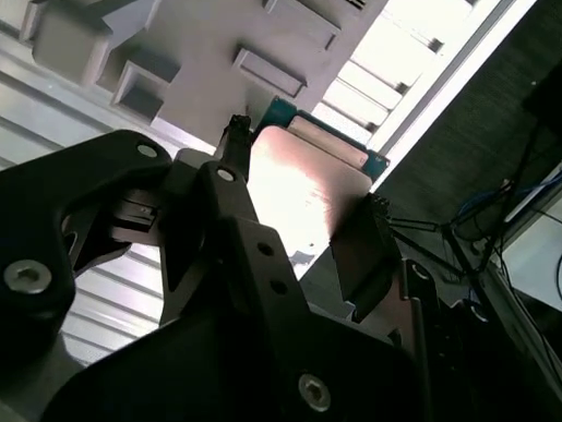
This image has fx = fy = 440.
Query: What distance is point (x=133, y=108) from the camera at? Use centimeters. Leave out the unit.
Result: 31.8
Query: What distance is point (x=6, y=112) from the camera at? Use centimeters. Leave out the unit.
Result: 36.1
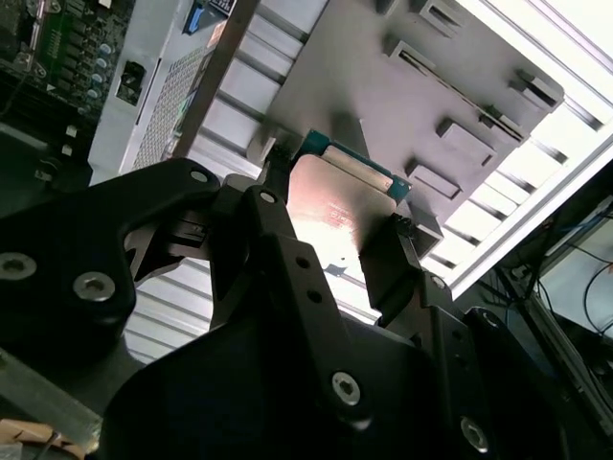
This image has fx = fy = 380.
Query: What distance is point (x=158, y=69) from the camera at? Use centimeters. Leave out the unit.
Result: 17.5
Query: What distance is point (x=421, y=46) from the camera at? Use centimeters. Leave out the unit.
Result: 31.4
